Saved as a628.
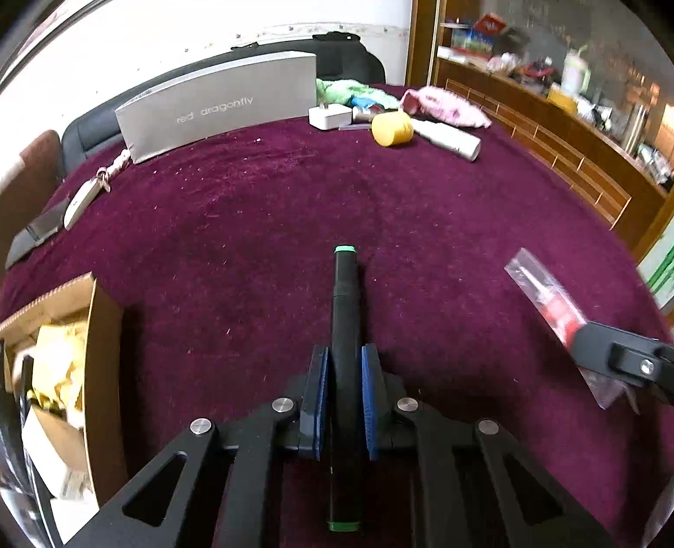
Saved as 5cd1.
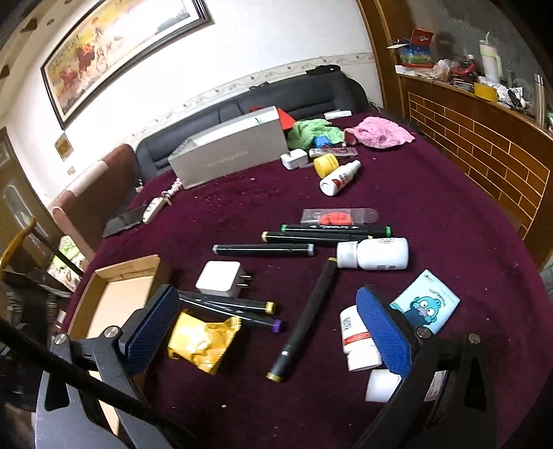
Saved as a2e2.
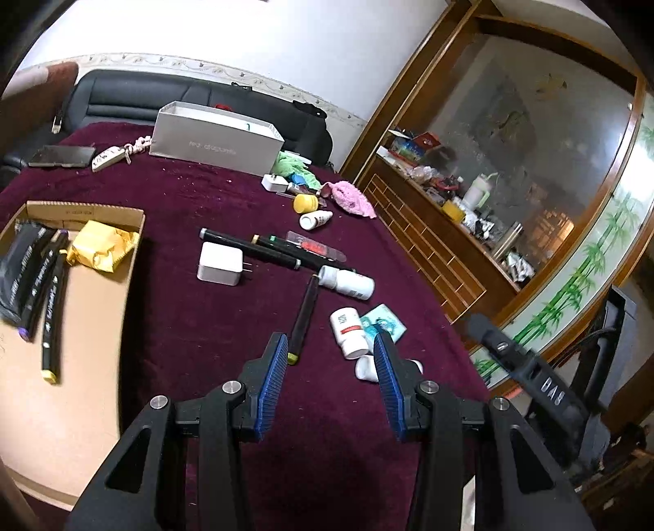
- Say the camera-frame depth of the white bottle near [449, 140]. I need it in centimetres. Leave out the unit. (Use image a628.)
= 27.1
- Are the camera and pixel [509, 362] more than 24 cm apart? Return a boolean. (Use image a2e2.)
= False
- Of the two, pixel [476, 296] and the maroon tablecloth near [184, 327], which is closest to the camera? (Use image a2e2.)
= maroon tablecloth near [184, 327]
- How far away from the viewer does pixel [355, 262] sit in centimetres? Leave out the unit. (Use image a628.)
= 15.4
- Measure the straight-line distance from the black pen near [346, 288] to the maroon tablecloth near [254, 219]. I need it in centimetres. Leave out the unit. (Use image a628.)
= 10.3
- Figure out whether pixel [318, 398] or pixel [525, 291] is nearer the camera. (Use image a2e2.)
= pixel [318, 398]
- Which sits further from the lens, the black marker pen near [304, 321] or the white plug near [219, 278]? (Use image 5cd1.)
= white plug
